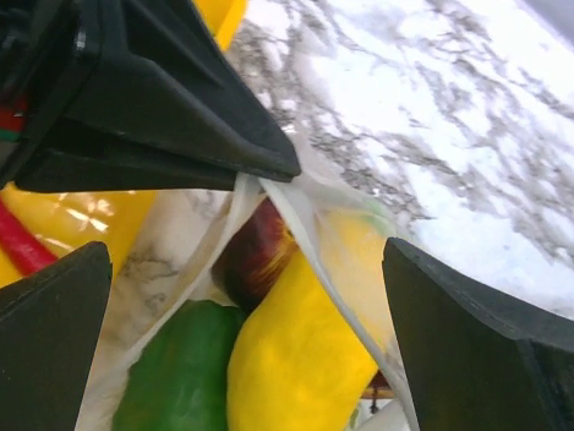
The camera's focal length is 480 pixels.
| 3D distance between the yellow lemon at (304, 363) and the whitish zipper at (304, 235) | 64 mm |
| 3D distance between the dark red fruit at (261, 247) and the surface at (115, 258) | 116 mm |
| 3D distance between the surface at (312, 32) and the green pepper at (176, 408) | 372 mm |
